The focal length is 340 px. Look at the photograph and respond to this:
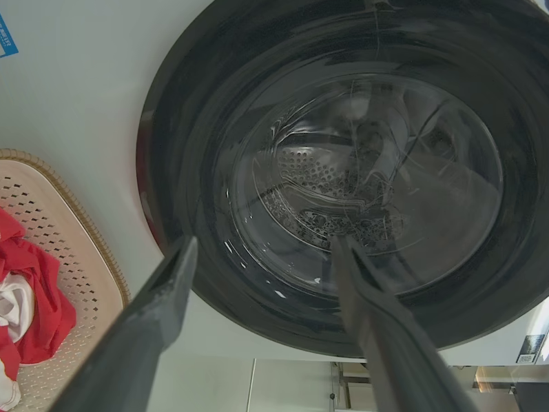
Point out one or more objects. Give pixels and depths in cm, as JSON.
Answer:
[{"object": "basket", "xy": [47, 199], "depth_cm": 38.7}]

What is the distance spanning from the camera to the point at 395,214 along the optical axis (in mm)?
436

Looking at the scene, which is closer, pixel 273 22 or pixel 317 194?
pixel 273 22

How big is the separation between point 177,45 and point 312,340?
0.431 metres

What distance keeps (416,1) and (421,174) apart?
0.612 feet

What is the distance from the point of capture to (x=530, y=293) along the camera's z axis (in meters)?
0.377

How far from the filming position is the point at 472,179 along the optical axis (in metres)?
0.364

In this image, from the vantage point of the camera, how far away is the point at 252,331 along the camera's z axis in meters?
0.543

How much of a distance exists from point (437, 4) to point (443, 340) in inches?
15.53

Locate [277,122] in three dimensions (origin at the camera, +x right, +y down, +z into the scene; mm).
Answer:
(4, -89, 373)

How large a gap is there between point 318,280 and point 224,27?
344mm

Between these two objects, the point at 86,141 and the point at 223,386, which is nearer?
the point at 86,141

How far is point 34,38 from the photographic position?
352 mm

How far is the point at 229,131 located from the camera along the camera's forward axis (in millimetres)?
364

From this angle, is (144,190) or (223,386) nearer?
(144,190)

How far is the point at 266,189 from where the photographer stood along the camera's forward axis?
425 mm

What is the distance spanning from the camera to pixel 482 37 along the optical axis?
27.7 centimetres

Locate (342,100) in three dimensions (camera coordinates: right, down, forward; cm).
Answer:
(7.0, -10.7, 35.7)
